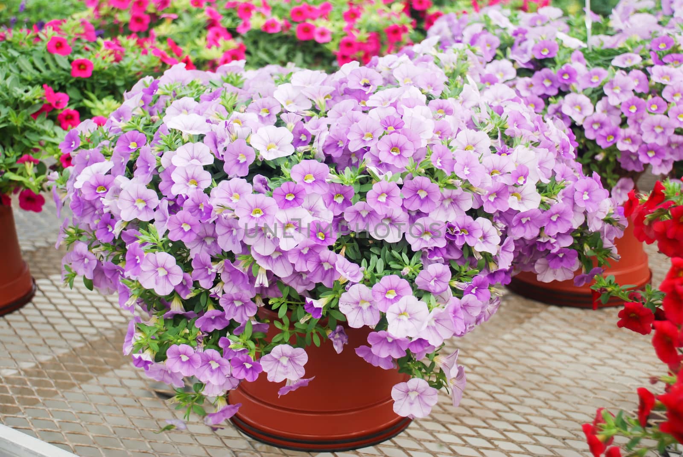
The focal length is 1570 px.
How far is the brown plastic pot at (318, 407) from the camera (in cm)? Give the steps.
Opposite edges: (230, 420), (411, 420)
True size ≈ 12.9 cm
Apparent size = 411 - 230 = 181 px
Depth = focal length * true size / apparent size = 1570 * 12.9 / 181 = 111.9 cm
